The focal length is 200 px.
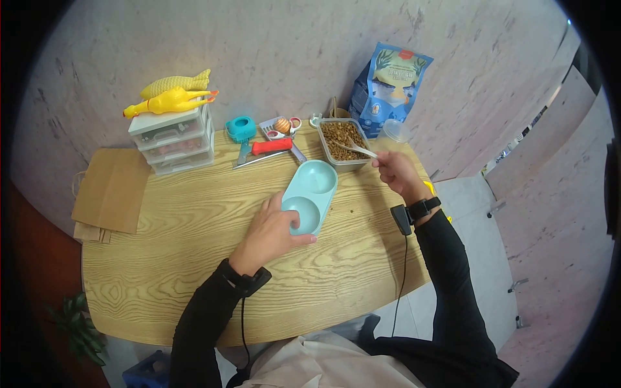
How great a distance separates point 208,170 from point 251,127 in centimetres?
17.7

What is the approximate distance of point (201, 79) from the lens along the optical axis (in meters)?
0.373

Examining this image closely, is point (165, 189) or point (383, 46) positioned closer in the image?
point (383, 46)

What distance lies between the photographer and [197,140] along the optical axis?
415mm

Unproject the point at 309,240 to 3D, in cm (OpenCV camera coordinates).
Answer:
(-1.4, 10.4, 39.6)

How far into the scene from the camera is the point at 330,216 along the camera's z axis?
483mm

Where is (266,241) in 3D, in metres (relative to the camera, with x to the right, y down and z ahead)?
(-0.086, 0.090, 0.329)

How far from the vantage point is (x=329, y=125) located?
0.558 meters

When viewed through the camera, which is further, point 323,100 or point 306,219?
point 323,100

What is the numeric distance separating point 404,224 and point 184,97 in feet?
1.849

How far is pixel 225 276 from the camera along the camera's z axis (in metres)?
0.289

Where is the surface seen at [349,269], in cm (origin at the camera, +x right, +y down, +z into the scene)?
(7.7, 18.4, 42.7)

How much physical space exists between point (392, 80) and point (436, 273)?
504 mm

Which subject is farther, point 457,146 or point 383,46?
point 457,146

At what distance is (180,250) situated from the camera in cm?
36.7

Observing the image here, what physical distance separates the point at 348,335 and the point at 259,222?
405 mm

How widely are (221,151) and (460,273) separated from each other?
0.668 metres

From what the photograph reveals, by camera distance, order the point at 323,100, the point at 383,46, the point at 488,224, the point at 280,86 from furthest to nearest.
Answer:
the point at 488,224, the point at 323,100, the point at 280,86, the point at 383,46

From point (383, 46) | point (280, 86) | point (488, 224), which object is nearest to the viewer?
point (383, 46)

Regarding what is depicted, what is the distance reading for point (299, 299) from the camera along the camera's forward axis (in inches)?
14.88

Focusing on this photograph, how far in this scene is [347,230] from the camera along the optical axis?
47.5cm

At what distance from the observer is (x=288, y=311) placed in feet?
1.183

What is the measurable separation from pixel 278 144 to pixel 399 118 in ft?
1.327
